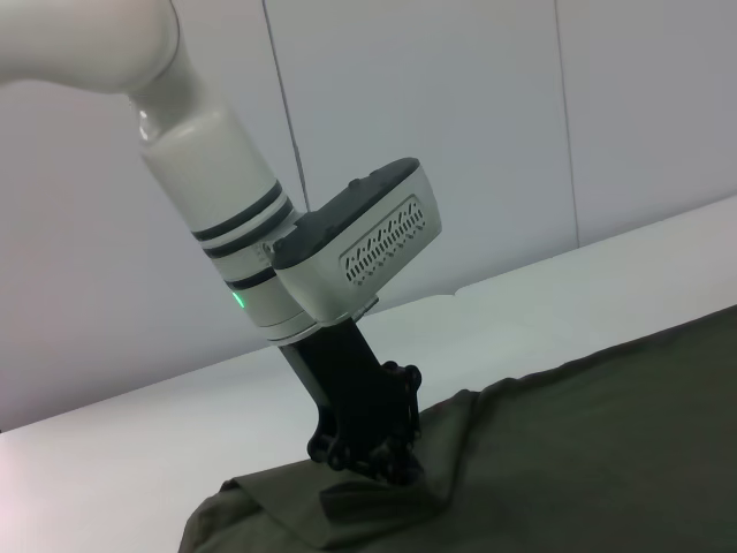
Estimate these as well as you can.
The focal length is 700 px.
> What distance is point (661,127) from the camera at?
around 102.3 centimetres
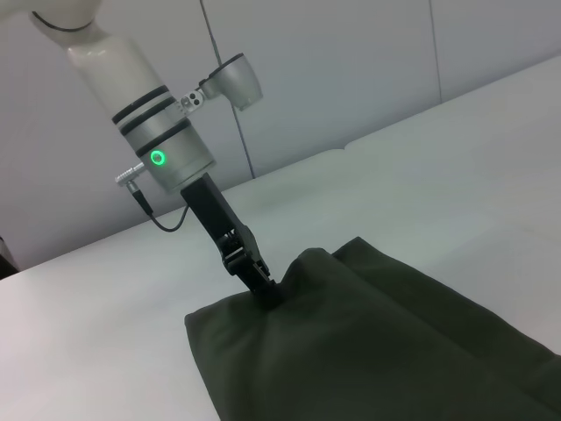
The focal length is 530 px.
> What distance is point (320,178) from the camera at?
around 81.6 centimetres
